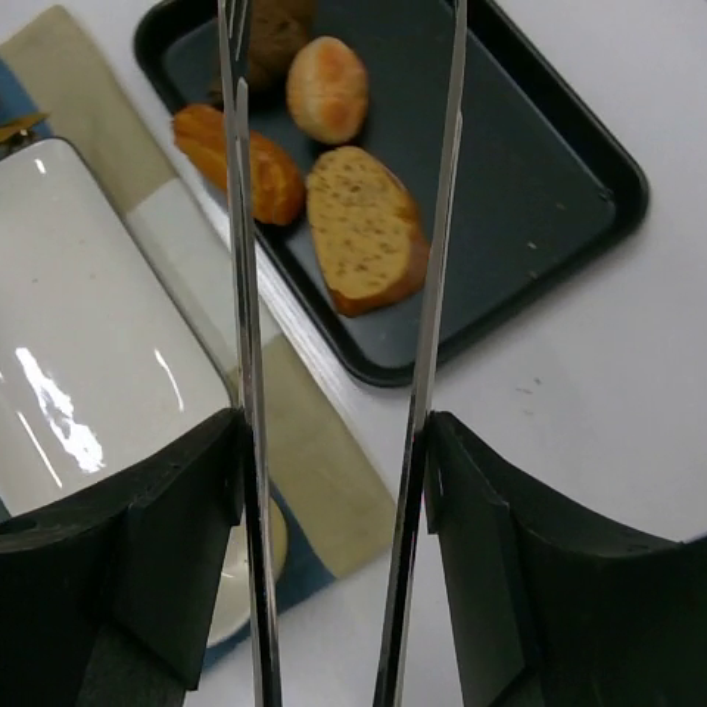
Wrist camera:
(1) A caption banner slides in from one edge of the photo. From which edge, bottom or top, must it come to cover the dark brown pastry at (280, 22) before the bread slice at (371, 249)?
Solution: top
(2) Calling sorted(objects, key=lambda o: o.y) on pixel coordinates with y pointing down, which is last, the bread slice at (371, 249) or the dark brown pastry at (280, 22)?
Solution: the bread slice
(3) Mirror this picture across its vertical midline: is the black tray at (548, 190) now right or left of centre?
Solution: left
